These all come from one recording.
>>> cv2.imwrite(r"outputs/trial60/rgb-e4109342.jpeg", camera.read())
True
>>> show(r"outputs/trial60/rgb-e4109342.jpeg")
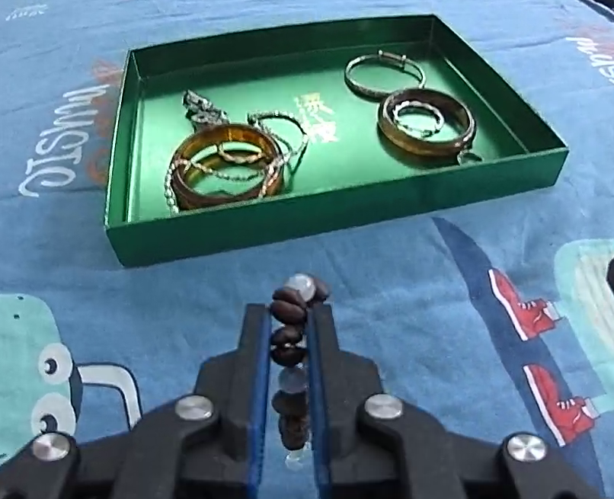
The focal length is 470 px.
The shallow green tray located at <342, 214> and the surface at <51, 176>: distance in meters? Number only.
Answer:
0.215
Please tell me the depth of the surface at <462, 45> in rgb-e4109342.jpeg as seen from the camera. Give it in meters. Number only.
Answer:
0.374
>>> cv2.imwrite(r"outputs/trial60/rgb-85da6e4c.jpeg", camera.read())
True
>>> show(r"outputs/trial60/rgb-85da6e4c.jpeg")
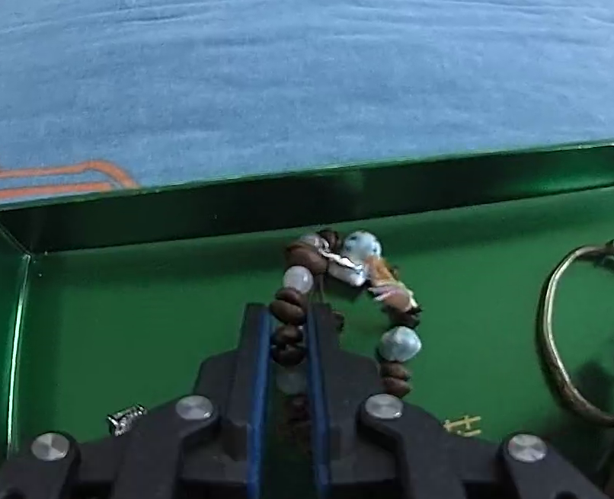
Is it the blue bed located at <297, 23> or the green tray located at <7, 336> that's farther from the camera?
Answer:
blue bed
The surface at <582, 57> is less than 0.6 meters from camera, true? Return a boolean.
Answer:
True
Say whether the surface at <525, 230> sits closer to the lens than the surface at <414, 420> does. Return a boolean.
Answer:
False
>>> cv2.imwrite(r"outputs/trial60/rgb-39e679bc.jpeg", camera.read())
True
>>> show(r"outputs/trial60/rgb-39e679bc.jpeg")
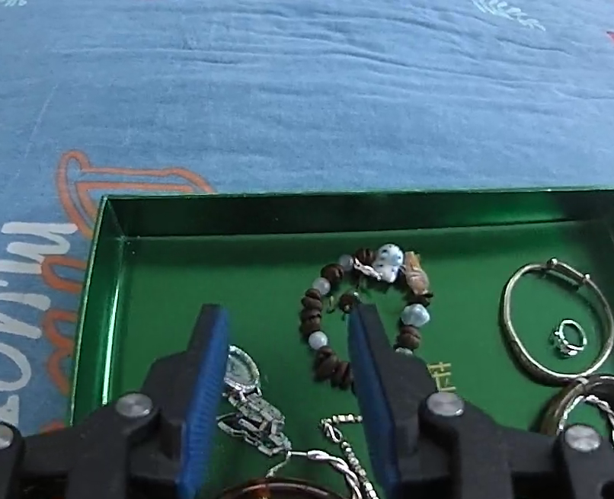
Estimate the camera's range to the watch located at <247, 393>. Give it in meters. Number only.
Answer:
0.180
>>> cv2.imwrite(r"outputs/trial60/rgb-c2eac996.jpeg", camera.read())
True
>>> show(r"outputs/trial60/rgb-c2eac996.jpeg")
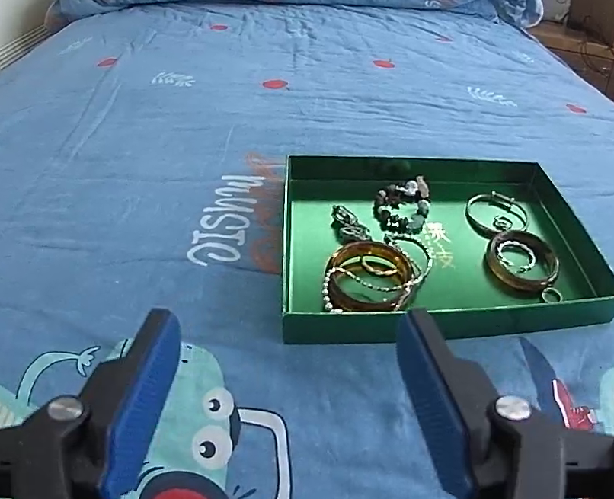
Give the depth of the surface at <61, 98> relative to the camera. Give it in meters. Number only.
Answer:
0.699
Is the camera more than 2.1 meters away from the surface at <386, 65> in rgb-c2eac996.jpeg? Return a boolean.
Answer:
False
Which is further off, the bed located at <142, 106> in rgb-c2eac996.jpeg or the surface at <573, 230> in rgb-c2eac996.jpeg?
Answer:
bed located at <142, 106> in rgb-c2eac996.jpeg
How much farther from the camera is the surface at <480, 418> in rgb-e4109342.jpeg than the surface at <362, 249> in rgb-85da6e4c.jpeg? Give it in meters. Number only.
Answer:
0.061
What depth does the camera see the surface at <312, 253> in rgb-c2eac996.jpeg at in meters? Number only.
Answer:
0.420
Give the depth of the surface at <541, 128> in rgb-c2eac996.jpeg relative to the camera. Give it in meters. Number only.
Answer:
0.670
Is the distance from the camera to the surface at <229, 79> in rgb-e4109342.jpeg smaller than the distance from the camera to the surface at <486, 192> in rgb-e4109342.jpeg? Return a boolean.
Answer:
False
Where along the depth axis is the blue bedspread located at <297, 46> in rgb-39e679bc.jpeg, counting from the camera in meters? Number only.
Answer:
0.345
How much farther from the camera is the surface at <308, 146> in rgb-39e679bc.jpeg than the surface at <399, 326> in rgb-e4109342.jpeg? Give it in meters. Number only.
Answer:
0.039
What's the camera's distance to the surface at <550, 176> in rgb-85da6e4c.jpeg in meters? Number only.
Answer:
0.156
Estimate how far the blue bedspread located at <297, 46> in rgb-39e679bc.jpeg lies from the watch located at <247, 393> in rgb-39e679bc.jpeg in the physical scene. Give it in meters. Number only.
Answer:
0.273
